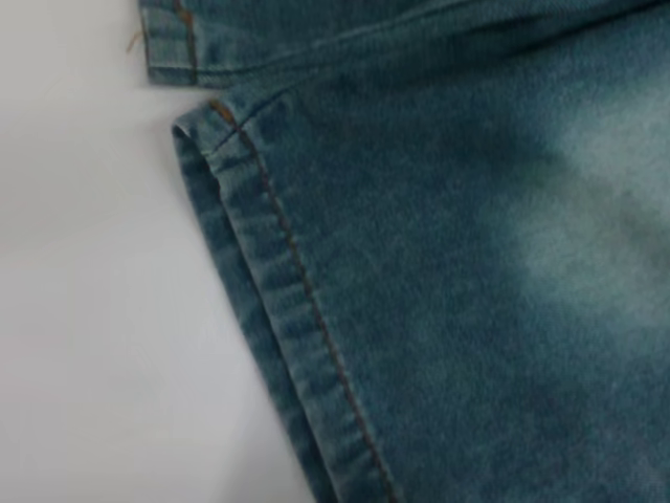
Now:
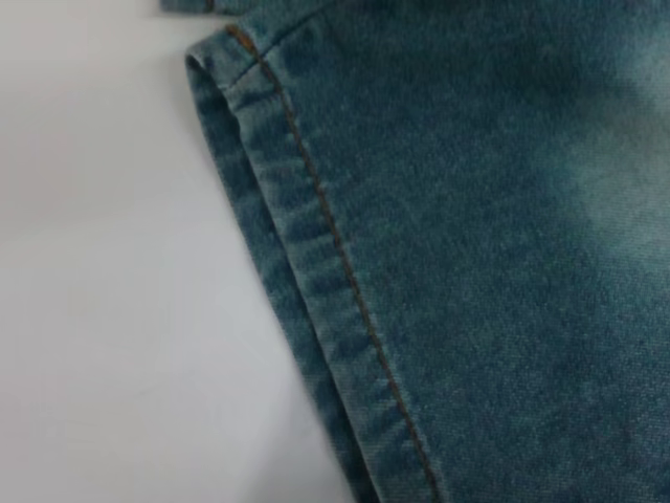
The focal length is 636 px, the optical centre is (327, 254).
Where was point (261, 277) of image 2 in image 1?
[239, 320]
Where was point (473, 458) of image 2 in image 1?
[431, 485]
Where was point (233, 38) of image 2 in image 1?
[215, 111]
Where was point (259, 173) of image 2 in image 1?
[237, 228]
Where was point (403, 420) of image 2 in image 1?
[369, 451]
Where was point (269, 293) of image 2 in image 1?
[246, 337]
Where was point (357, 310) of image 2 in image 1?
[326, 351]
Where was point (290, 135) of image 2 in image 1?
[265, 194]
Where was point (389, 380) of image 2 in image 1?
[356, 415]
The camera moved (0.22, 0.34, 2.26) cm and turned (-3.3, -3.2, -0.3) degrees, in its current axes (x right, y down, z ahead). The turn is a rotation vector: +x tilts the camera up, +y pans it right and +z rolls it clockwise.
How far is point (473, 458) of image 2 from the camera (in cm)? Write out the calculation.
Same point in image 1: (431, 485)
Lens distortion: small
Corrected for the turn = (431, 485) rotated by (3.3, 3.2, 0.3) degrees = (464, 447)
Shift in y = 447 - 458 = -11 px
Pixels from centre = 447 - 254 = 193 px
Depth = (focal length · move down - pixels from centre · move ahead) / shift = (636 · 0.34 - 193 · 2.26) / (-11) = (216.24 - 436.18) / (-11) = -219.94 / (-11) = 20.0 cm
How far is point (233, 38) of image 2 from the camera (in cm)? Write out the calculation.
Same point in image 1: (215, 111)
Lens distortion: small
Corrected for the turn = (215, 111) rotated by (3.3, 3.2, 0.3) degrees = (251, 73)
Shift in y = 73 - 38 = 35 px
Pixels from centre = 73 - 254 = -181 px
Depth = (focal length · move down - pixels from centre · move ahead) / shift = (636 · 0.34 - (-181) · 2.26) / 35 = (216.24 - (-409.06)) / 35 = 625.3 / 35 = 17.9 cm
